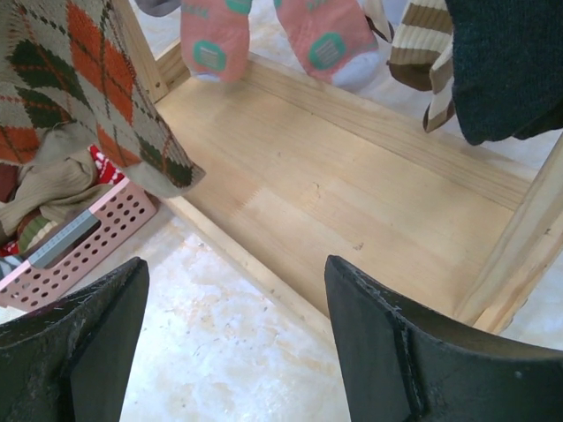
### How far does the arm still need to advance before the fingertips are even with the sock @ x=323, y=22?
14.8 inches forward.

